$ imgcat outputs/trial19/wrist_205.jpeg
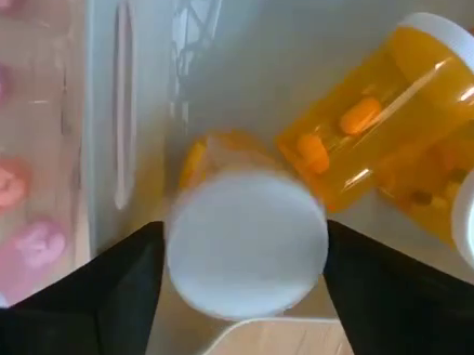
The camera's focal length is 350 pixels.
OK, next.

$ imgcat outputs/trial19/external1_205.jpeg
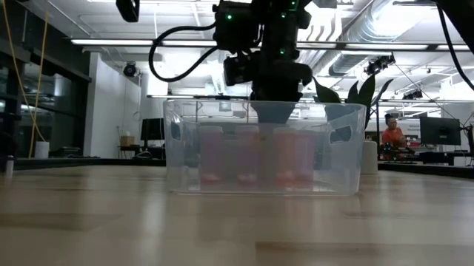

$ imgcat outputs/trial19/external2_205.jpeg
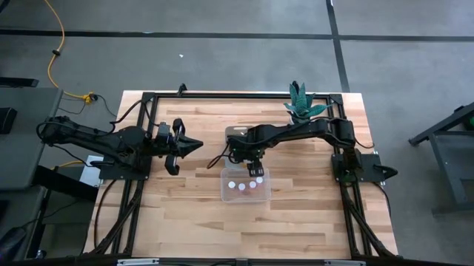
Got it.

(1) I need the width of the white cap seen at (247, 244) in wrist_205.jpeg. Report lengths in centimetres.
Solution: 4.0 cm
